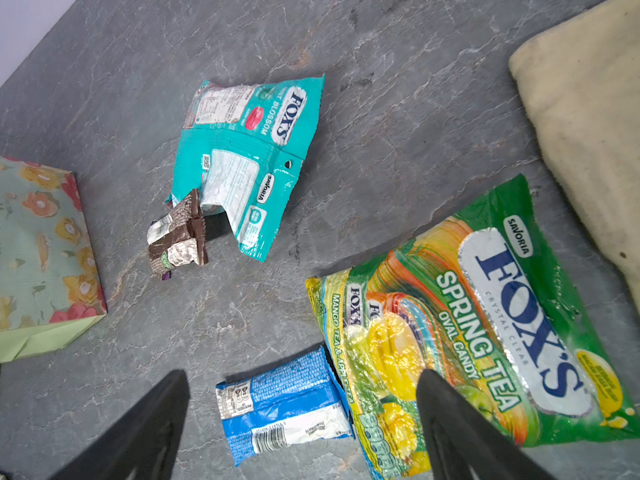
distance from fingertips to the teal packet @ <246, 158>? Answer in inches. Answer: 6 in
Is 1.7 in more than the distance from the fingertips to the green packet @ <475, 324>? Answer: No
Is the gripper more to the left than the blue packet @ <284, 411> is? Answer: No
What's the sideways correction so the jaws line up with the brown bar @ <180, 237>? Answer in inches. Answer: 4 in to the left
Am I, at my fingertips, closer than 11 in to the paper bag @ <5, 249>? Answer: No
fingertips to the blue packet @ <284, 411>, forward component along the gripper's axis only? Answer in inches. Answer: 3 in
